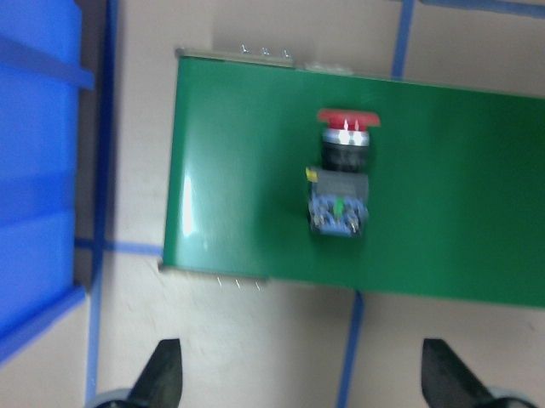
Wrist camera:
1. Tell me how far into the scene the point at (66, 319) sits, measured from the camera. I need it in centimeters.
Close to 36.4 cm.
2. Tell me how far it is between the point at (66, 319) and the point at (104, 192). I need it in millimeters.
approx 126 mm
